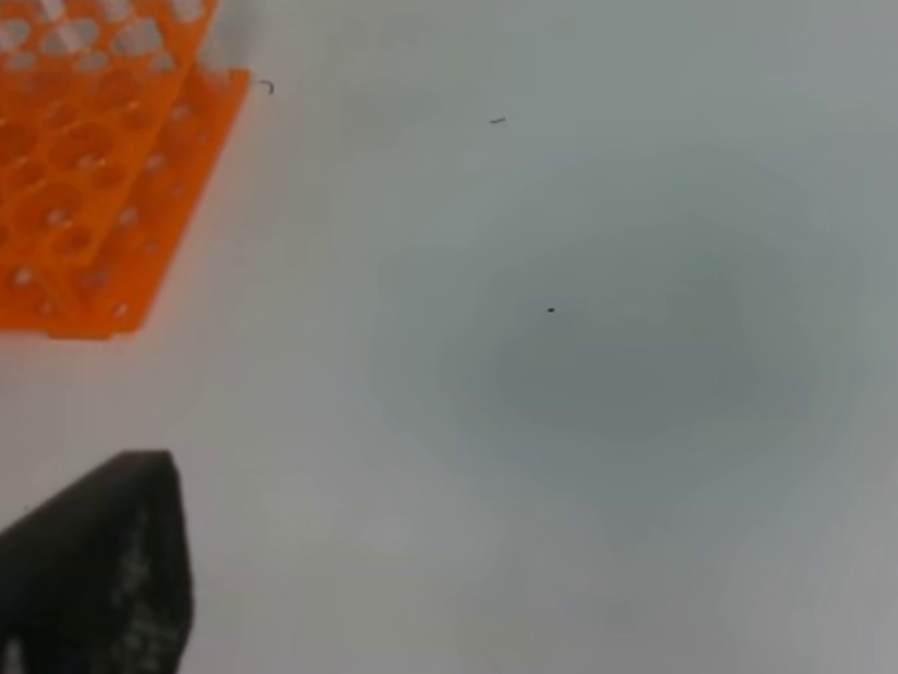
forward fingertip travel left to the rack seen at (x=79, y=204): 35.6 cm
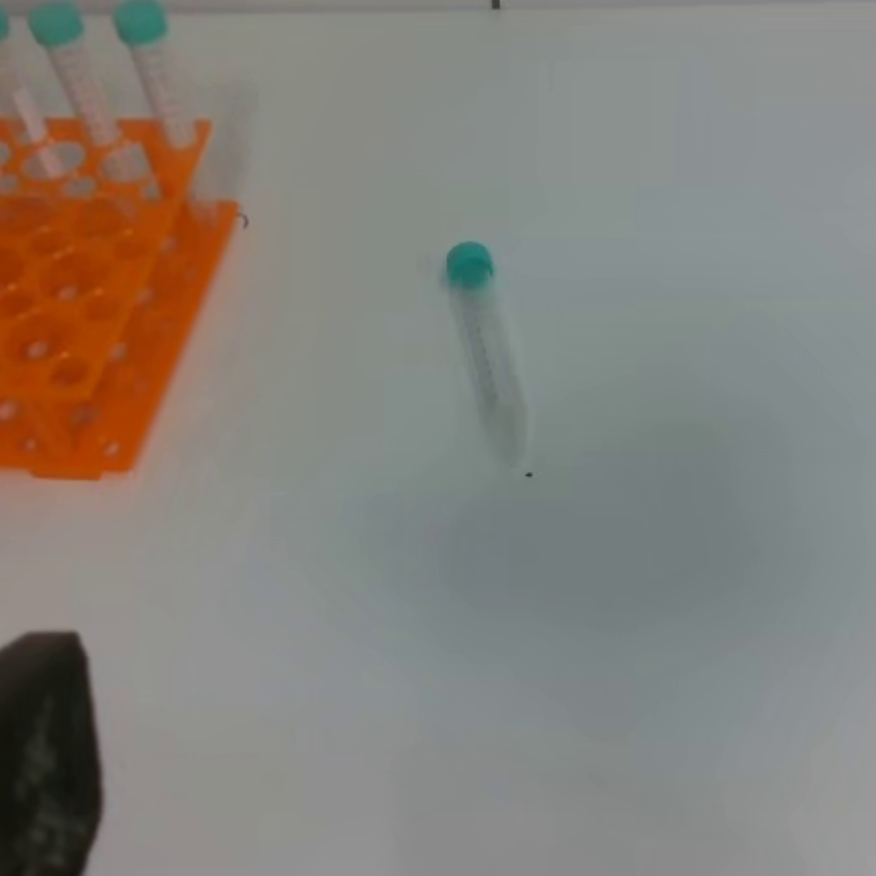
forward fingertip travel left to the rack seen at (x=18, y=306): 38.3 cm
